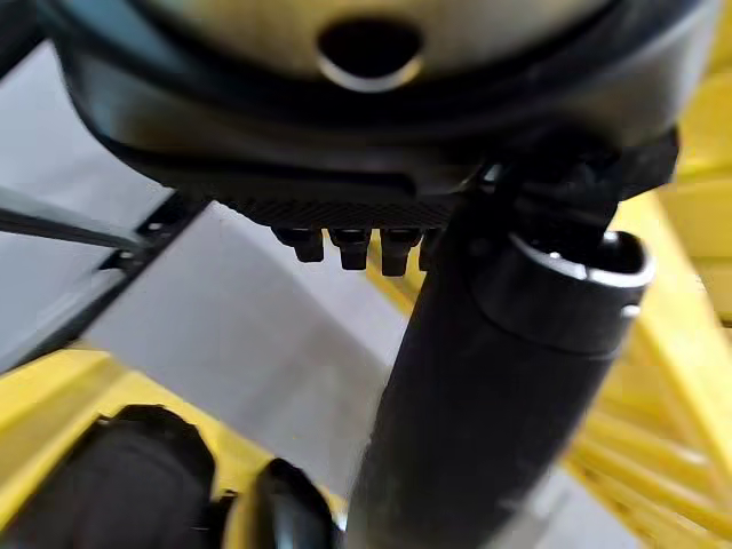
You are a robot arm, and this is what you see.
Now determine: the point at x=610, y=357 or the point at x=585, y=55, which is farther from the camera?

point at x=610, y=357

Checking: how far is the point at x=607, y=185 from my camera right now (inches)? Leave out the unit.

2.4

What's the camera depth reading for the point at x=504, y=309 (inches)? Leave out the unit.

2.7

Find the depth of the point at x=599, y=299. (in inches) Leave out the unit.

2.4

Is the point at x=487, y=359 or the point at x=374, y=486 the nearer one?

point at x=487, y=359

In three-dimensional space, how far apart are the point at x=610, y=357 and the point at x=374, y=486 (inches)? Leave out the unit.

2.8

Checking: how far is the point at x=607, y=185 from the point at x=599, y=299 (inches)? Leave out the unit.

0.8

